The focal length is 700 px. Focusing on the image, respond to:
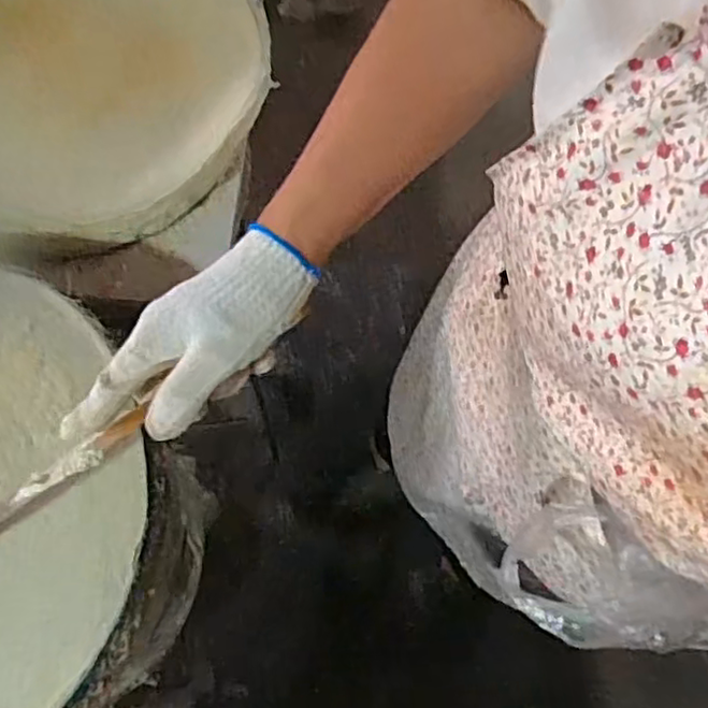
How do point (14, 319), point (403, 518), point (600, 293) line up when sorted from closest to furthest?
point (600, 293) → point (14, 319) → point (403, 518)

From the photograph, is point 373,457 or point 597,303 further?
point 373,457

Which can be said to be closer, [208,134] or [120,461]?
[120,461]

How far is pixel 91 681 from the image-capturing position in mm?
434

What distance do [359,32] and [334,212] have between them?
1566 millimetres

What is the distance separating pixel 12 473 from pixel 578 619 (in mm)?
357

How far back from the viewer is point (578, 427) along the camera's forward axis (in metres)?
0.346

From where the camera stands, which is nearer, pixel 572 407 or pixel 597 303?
pixel 597 303

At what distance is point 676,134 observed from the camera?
21.9 centimetres

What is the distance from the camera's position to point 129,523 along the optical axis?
0.460 meters

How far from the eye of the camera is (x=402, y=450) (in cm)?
85.1

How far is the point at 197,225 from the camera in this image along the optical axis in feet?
2.308

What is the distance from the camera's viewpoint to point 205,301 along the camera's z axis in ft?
1.285

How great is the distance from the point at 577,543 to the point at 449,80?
0.936ft

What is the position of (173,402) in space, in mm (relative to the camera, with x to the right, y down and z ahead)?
(-105, 28, 397)

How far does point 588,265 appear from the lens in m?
0.262

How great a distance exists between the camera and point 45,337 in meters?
0.501

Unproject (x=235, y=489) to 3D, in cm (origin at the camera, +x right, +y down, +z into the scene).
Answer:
(-22.3, 25.4, 130.3)

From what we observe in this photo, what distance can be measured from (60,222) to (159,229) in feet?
0.308

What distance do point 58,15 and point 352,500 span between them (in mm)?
932

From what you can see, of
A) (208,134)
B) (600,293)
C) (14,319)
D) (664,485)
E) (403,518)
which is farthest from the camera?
(403,518)

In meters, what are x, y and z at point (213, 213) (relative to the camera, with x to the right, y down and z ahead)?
(-0.146, -0.145, 0.709)

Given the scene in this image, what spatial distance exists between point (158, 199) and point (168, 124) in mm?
128
